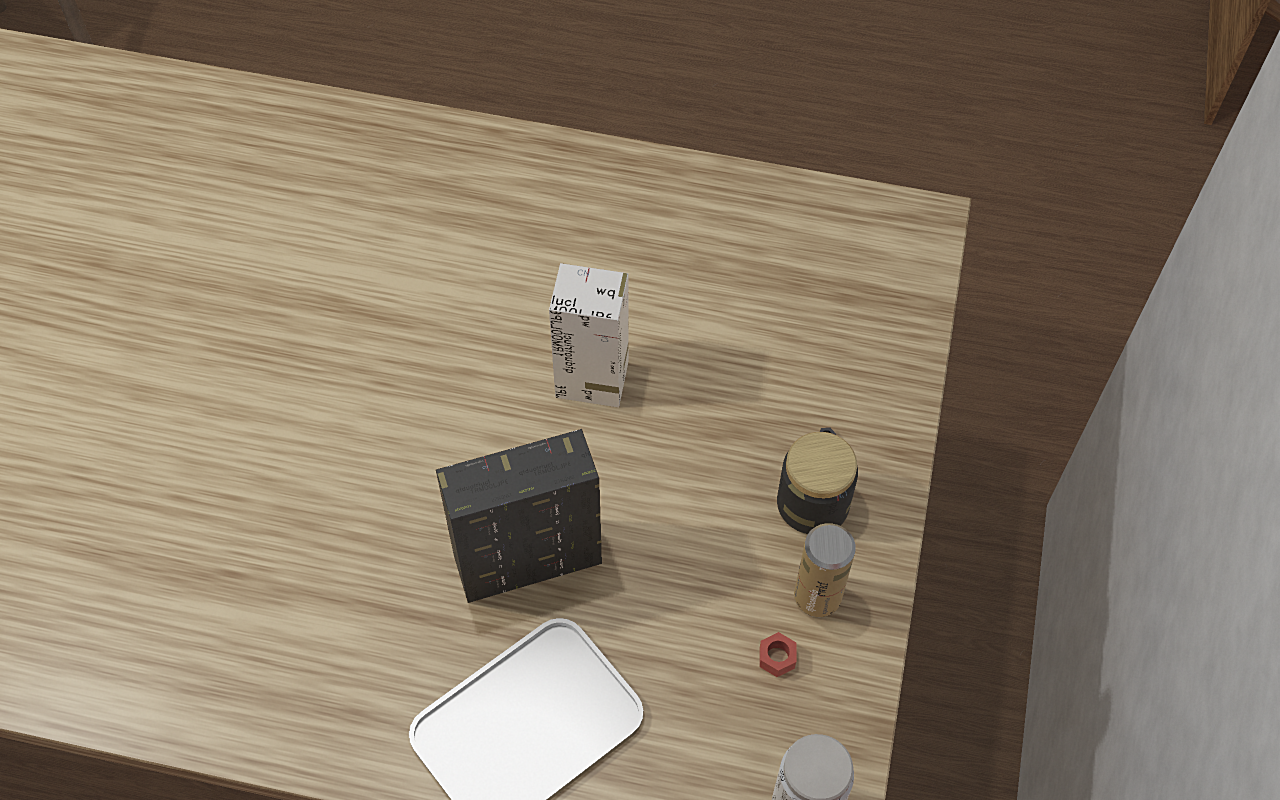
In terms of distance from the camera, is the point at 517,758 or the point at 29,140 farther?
the point at 29,140

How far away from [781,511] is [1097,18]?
1.879 metres

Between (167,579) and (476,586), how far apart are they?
1.152 feet

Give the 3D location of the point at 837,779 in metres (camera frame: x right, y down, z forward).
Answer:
(0.190, 0.365, 1.575)

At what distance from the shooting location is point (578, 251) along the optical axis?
6.747ft

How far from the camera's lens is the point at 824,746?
1592 millimetres

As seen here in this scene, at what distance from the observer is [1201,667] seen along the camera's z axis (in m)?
1.599

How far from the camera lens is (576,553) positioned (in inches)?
70.60

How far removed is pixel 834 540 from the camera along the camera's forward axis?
1.707m

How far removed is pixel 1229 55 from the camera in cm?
306.4

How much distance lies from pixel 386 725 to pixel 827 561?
19.65 inches

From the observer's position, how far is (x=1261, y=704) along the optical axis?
1.389m

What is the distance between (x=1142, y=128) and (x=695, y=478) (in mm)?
1685

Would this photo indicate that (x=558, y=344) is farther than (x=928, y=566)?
No

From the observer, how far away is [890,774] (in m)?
2.517

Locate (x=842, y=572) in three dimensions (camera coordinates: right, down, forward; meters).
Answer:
(0.211, 0.180, 1.709)

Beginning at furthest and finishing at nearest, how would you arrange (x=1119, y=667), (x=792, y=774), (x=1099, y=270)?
1. (x=1099, y=270)
2. (x=1119, y=667)
3. (x=792, y=774)
